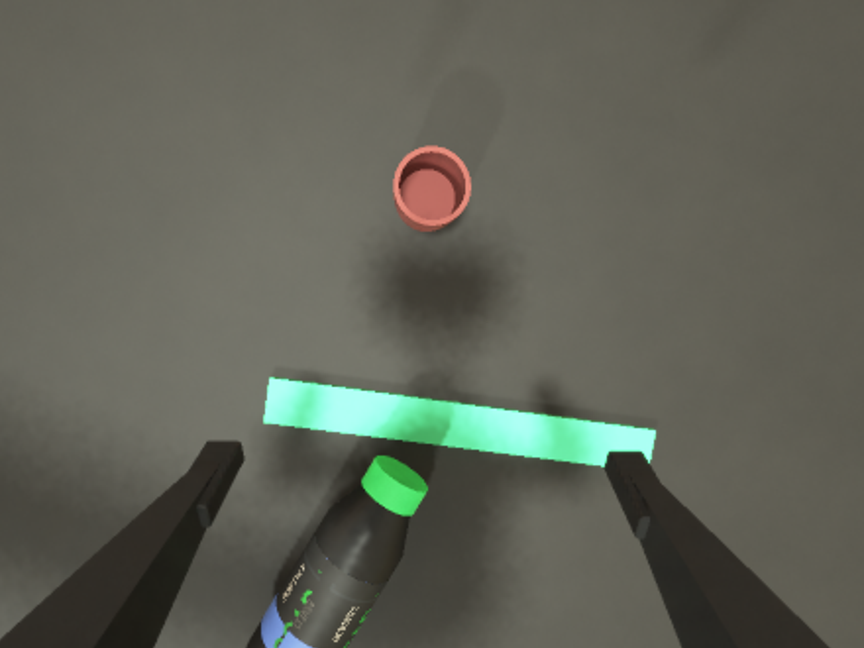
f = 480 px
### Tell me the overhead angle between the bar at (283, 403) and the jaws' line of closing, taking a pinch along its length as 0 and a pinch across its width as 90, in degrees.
8 deg

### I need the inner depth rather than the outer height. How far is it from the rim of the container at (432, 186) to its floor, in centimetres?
3 cm

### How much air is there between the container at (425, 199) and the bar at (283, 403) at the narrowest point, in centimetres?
8 cm

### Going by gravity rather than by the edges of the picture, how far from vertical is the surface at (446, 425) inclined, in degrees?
90 deg

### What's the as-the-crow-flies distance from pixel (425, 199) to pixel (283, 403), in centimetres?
13 cm

